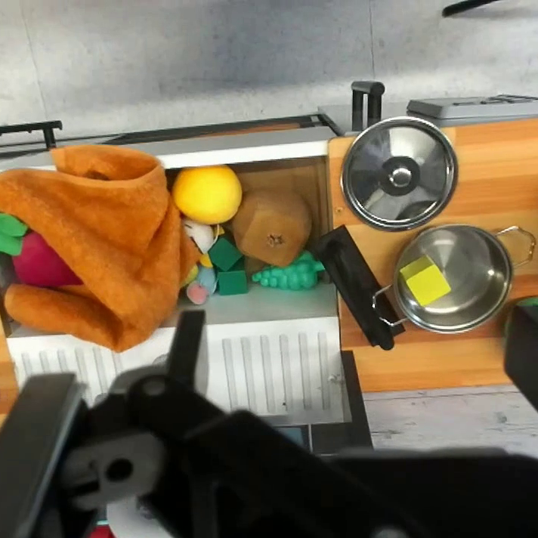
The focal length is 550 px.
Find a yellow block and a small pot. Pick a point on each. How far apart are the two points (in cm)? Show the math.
Yellow block: at (428, 288), depth ≈ 49.3 cm
Small pot: at (465, 250), depth ≈ 50.6 cm
Gap across the image ≈ 5.1 cm
Depth gap = 50.6 - 49.3 = 1.3 cm
Total distance = sqrt(gap across the image^2 + depth gap^2) = sqrt(5.1^2 + 1.3^2) = 5.3 cm
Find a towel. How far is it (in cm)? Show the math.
Pixel: (96, 206)
Opposite edges: (55, 171), (131, 347)
Span in the image = sqrt((131 - 55)^2 + (347 - 171)^2) = 192 px
Real span ≈ 16.8 cm
Distance from the camera = focal length * real span / span in the image = 550 * 16.8 / 192 = 48.1 cm
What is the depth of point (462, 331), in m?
0.511
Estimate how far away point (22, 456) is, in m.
0.090
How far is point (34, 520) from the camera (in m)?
0.078
